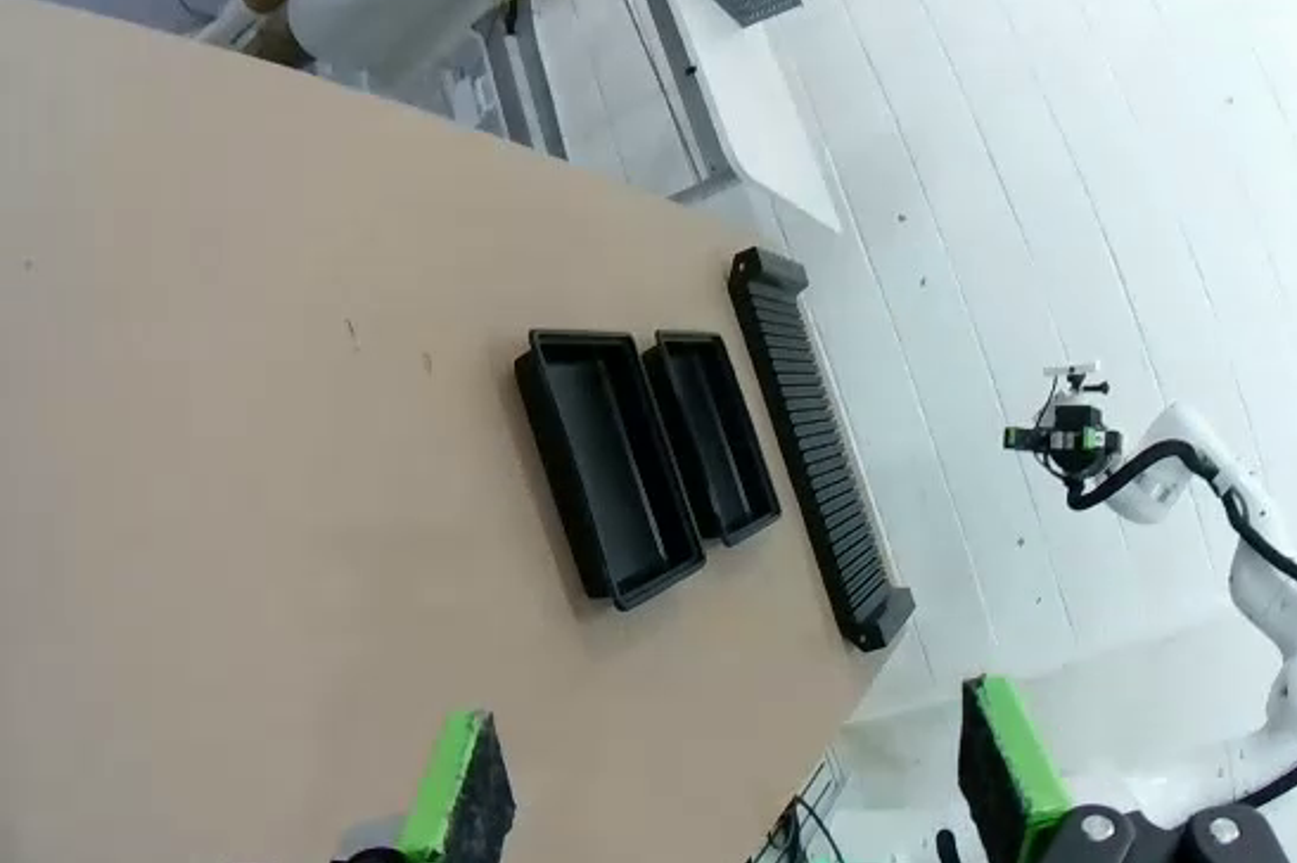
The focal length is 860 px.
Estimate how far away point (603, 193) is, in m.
0.759
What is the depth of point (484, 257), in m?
0.559
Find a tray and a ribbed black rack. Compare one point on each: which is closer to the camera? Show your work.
Tray: pixel (586, 399), depth ≈ 62.0 cm
Ribbed black rack: pixel (767, 283), depth ≈ 101.0 cm
Compare the depths: 62.0 < 101.0
Closer: tray
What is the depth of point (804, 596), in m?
0.890
